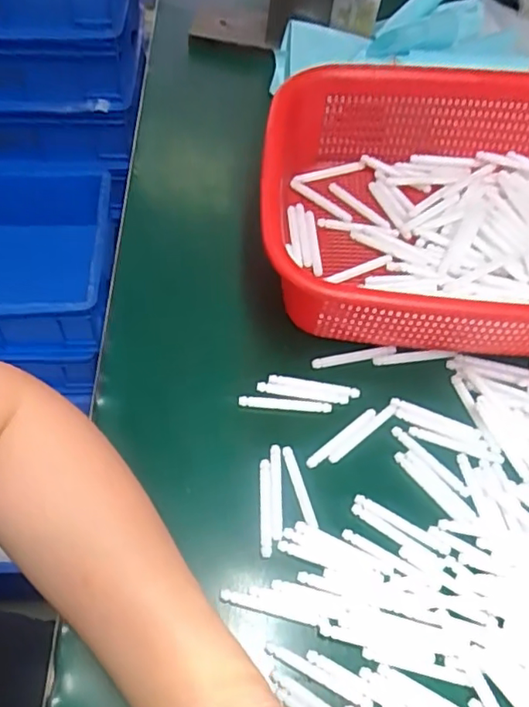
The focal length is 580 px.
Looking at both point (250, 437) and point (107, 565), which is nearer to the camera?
point (107, 565)

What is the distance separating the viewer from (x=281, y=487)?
1.121 ft

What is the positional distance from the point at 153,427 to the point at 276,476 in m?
0.082

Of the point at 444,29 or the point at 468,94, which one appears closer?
the point at 468,94

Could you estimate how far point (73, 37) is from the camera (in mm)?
854

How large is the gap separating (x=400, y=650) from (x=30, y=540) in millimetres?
198

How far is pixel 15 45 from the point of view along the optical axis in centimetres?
84.8

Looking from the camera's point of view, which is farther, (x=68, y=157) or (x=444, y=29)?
(x=68, y=157)

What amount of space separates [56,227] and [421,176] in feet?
2.496

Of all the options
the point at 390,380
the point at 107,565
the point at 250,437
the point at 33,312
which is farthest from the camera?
the point at 33,312

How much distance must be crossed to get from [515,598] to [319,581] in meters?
0.105

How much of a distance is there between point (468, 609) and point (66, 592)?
0.210 meters

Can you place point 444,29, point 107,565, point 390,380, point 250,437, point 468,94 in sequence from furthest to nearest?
point 444,29 → point 468,94 → point 390,380 → point 250,437 → point 107,565

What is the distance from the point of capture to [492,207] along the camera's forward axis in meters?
0.455

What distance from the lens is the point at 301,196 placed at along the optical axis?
0.471m

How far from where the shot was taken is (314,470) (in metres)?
0.351

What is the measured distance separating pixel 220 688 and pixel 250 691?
13mm

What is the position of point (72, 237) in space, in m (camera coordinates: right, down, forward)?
(-0.353, -0.198, 1.065)

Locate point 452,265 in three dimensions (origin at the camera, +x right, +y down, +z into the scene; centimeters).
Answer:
(12.5, -5.4, 42.6)

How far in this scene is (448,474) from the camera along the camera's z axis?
357 mm

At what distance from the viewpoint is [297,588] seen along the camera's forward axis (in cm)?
30.4

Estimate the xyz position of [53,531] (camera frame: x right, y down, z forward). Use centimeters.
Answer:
(-10.2, 8.7, 26.1)

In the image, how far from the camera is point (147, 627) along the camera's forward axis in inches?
9.31
